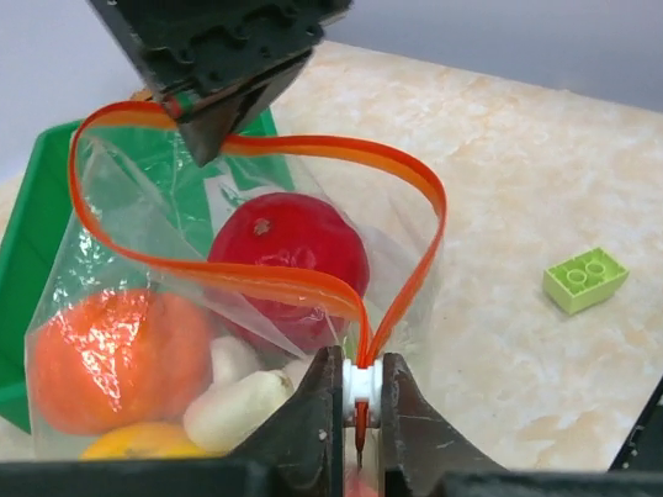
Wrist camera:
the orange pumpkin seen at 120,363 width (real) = 7.7 centimeters
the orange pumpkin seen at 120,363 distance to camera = 21.3 centimeters
